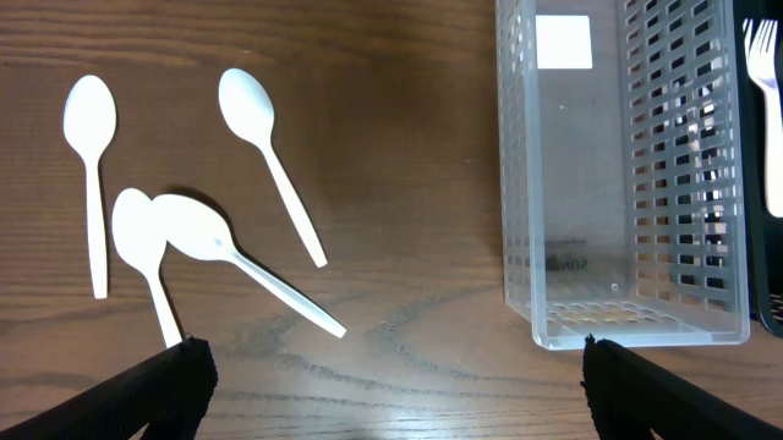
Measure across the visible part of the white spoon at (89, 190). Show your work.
Real span ≈ 14.2 cm
Edges: (89, 76), (89, 264)
Span in pixels = 264 - 76 = 188 px
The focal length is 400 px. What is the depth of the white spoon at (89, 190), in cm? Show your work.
Distance = focal length · real span / span in pixels = 400 · 14.2 / 188 = 30.2 cm
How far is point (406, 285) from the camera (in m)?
0.307
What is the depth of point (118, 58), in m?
0.301
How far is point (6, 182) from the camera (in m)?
0.291
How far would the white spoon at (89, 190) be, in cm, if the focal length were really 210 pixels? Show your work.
Distance = focal length · real span / span in pixels = 210 · 14.2 / 188 = 15.9 cm
